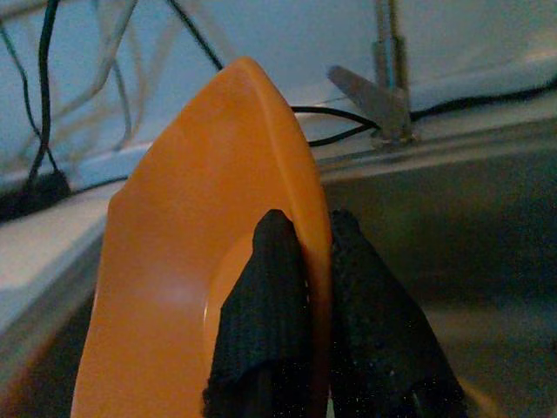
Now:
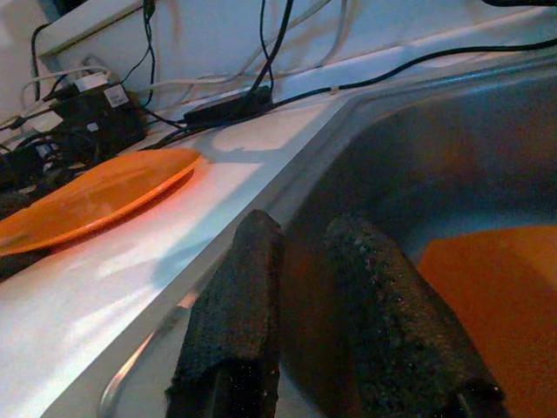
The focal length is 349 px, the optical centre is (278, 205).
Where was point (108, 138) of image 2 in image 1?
out of view
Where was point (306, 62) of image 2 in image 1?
[101, 144]
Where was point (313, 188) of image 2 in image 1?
[21, 378]
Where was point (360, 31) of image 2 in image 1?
[155, 115]
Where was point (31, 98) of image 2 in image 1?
out of view
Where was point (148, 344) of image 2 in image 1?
out of view
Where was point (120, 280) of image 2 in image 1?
out of view
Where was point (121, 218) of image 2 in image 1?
out of view
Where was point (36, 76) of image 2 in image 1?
out of view
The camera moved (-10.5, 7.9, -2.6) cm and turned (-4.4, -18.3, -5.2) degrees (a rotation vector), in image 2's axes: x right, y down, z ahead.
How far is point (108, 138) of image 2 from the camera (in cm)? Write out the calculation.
Match in image 1: out of view, so can't triangulate
Depth ≈ 59.5 cm
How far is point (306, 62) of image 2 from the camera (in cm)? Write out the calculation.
Match in image 1: (101, 144)
Lens distortion: small
Corrected for the turn = (101, 144) rotated by (4.4, 18.3, 5.2) degrees = (230, 113)
Parallax in x = 230 - 306 = -76 px
Pixels from centre = 230 - 278 = -48 px
Depth = (focal length · move right - pixels from centre · move ahead) / parallax = (349 · (-10.5) - (-48) · (-2.6)) / (-76) = (-3664.5 - 124.8) / (-76) = -3789.3 / (-76) = 49.9 cm
